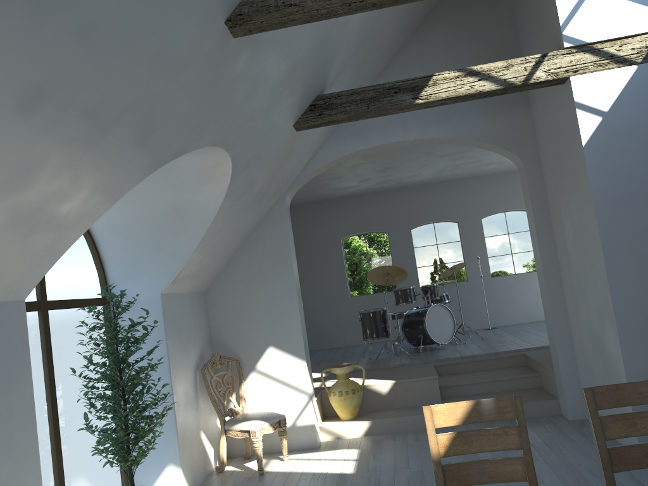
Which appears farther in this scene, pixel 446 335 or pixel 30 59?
pixel 446 335

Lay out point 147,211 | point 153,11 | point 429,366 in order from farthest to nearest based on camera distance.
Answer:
point 429,366
point 147,211
point 153,11

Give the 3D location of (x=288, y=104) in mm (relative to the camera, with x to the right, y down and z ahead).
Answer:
(-286, -1113, 4496)

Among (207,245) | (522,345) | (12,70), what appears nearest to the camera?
(12,70)

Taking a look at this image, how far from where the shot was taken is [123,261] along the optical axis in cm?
507

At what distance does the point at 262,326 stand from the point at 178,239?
1.61m

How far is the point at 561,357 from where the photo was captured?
18.7ft

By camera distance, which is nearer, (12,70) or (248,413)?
(12,70)

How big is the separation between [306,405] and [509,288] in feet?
20.2

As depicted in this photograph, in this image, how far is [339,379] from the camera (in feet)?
20.9

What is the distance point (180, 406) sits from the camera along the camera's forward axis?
16.7ft

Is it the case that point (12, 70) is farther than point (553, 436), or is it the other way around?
point (553, 436)

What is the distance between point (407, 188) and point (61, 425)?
27.0 ft

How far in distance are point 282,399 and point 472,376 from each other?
2531mm

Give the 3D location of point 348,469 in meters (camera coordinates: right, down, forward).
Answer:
(0.22, 2.06, 5.10)

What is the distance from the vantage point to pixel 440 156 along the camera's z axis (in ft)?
28.6

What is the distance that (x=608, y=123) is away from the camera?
4.57 meters

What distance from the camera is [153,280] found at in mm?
5076

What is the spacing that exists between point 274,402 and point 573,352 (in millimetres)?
3136

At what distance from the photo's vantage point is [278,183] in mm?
5758

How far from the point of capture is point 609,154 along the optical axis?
455 cm

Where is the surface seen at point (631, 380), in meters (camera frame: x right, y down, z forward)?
(2.42, 1.08, 4.41)

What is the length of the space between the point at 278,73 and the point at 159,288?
2269mm
